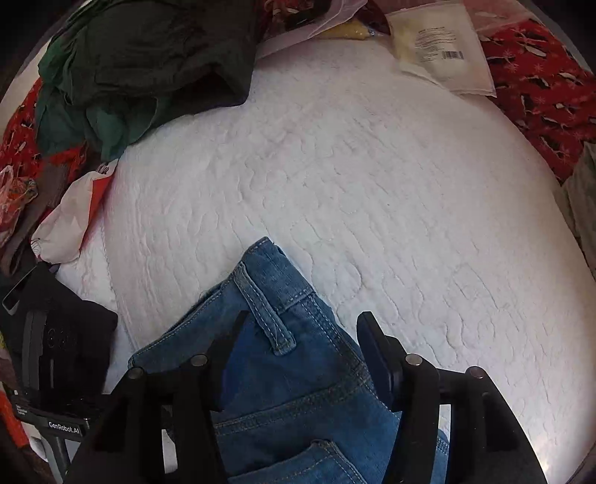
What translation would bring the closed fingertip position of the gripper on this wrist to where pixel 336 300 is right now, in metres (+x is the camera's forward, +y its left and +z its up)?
(0.015, -0.020, 0.008)

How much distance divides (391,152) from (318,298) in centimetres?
13.6

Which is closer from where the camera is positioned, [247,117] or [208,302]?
[208,302]

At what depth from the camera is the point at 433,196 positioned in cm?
15.5

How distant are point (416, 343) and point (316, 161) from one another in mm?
156

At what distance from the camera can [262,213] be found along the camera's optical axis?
0.556 ft

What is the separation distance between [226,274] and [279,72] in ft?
0.886

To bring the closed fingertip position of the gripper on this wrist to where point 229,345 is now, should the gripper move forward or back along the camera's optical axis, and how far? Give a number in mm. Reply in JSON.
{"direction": "back", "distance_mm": 42}

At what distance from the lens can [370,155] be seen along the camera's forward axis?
0.172 meters

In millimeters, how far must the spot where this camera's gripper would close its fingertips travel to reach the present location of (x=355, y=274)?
44

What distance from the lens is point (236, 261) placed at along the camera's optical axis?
0.162m

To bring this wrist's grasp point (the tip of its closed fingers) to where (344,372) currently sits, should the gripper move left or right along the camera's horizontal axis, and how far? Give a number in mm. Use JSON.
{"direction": "right", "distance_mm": 22}

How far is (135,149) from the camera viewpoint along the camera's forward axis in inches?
9.66

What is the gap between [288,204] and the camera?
0.553 feet

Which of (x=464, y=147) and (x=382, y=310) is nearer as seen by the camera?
(x=382, y=310)

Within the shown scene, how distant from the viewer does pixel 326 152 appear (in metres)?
0.179

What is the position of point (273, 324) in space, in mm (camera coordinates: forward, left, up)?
(132, 18, -41)

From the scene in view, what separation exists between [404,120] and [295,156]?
4.61 inches

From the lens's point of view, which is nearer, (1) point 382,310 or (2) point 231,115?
(1) point 382,310

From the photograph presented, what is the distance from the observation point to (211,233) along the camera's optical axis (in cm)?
17.2

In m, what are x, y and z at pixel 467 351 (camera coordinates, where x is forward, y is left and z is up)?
(0.119, -0.113, -0.066)

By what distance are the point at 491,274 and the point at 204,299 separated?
0.216m

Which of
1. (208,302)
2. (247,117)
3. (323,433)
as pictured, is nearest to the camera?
(323,433)

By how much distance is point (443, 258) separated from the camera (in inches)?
5.52

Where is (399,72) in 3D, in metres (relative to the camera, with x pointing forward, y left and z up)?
(0.210, -0.125, 0.240)

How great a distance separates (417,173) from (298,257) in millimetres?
119

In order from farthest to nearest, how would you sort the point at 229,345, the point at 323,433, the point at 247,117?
1. the point at 247,117
2. the point at 323,433
3. the point at 229,345
